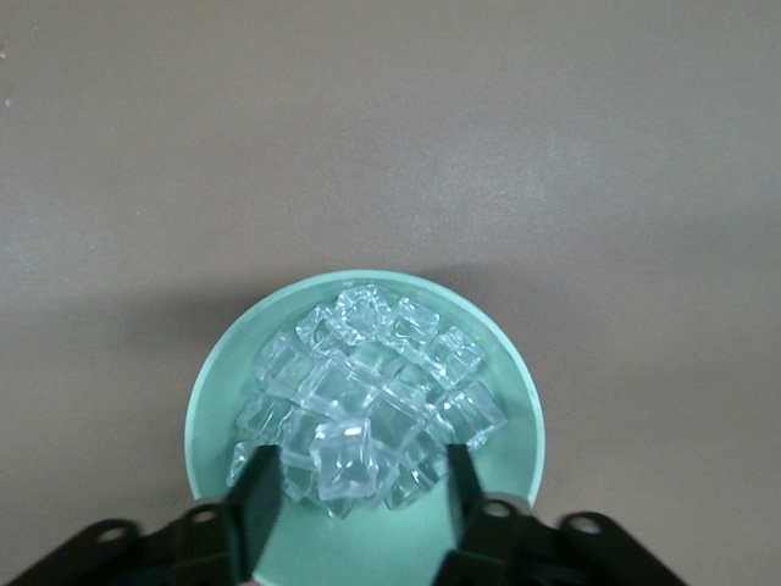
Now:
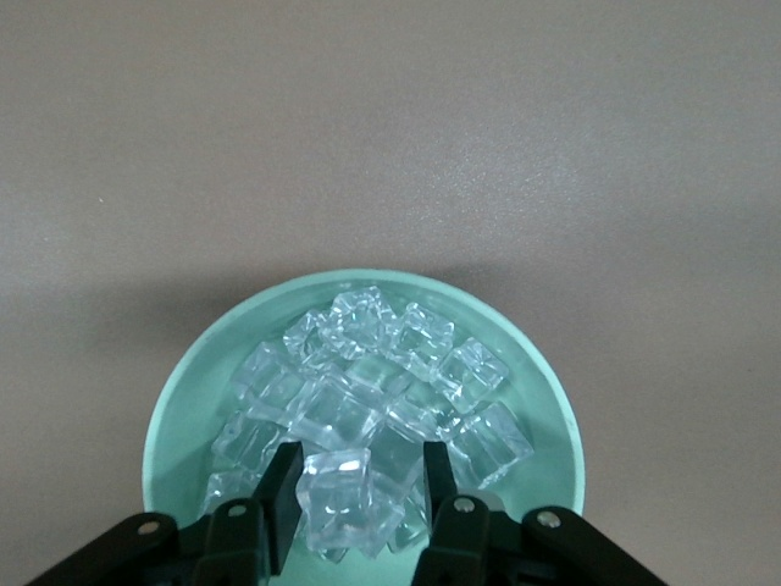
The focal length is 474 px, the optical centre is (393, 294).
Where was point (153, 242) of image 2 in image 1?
[183, 249]
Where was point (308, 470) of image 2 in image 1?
[318, 436]
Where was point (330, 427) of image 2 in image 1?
[336, 402]
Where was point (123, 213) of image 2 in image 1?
[157, 224]
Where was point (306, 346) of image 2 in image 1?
[315, 335]
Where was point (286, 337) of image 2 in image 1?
[298, 328]
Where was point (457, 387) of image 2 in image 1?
[441, 368]
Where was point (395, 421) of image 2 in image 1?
[391, 396]
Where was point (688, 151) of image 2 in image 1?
[639, 167]
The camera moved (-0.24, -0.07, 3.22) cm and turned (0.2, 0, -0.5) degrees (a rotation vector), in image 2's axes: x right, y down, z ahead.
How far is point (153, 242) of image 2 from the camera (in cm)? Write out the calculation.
Same point in image 1: (183, 249)
Lens distortion: small
Without the rotation = (183, 249) rotated by (-0.2, 0, 0.5) degrees = (183, 249)
Parallax in x = 183 - 153 = 30 px
Pixels from centre = 183 - 393 = -210 px
Depth = (focal length × move right - pixels from centre × move ahead) / parallax = (474 × (-0.24) - (-210) × 3.22) / 30 = (-113.76 - (-676.2)) / 30 = 562.44 / 30 = 18.7 cm
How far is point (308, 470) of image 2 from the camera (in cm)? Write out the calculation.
Same point in image 1: (318, 436)
Lens distortion: small
Without the rotation = (318, 436) rotated by (-0.2, 0, 0.5) degrees = (317, 437)
Parallax in y = 437 - 470 = -33 px
Pixels from centre = 437 - 294 = 143 px
Depth = (focal length × move down - pixels from centre × move ahead) / parallax = (474 × (-0.07) - 143 × 3.22) / (-33) = (-33.18 - 460.46) / (-33) = -493.64 / (-33) = 15.0 cm
